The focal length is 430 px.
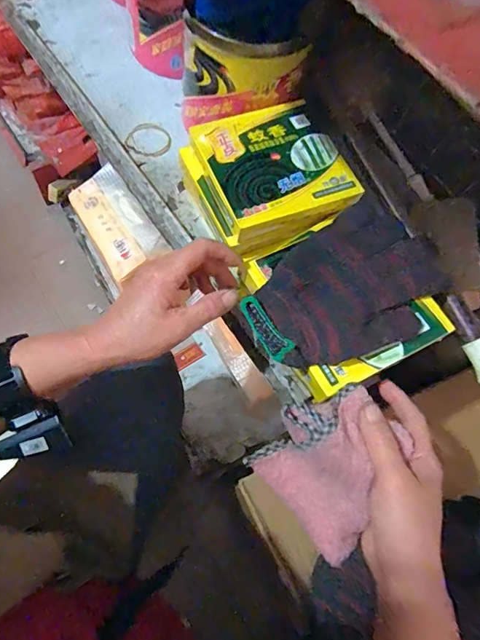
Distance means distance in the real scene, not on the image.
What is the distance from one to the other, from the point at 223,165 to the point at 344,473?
31.8cm

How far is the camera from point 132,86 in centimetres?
56.7

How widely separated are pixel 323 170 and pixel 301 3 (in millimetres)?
150

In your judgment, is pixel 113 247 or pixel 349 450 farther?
pixel 113 247

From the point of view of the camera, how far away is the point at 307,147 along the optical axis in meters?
0.470

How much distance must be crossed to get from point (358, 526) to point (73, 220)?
0.868 meters

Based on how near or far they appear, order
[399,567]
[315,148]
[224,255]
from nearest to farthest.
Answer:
[399,567] → [224,255] → [315,148]

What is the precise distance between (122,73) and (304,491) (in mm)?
563

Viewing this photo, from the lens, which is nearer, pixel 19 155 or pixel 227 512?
pixel 227 512

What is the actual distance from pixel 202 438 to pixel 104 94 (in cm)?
54.0

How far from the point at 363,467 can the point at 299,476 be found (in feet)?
0.170

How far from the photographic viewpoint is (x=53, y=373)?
33.9 centimetres

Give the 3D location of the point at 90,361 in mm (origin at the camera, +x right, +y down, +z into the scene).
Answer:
(-123, 35, 339)

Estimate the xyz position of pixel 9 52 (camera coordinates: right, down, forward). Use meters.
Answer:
(-0.452, -0.521, 0.803)

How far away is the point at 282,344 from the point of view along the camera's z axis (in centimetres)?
36.3

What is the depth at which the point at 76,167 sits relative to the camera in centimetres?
92.7

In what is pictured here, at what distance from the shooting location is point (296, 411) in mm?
362

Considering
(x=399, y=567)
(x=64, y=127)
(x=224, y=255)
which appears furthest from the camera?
(x=64, y=127)

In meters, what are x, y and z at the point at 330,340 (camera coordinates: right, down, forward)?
(0.075, 0.018, 0.374)

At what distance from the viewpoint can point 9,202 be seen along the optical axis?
98.9cm

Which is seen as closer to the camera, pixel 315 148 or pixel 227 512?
pixel 315 148

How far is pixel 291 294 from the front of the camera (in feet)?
1.275

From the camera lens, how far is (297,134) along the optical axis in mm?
479
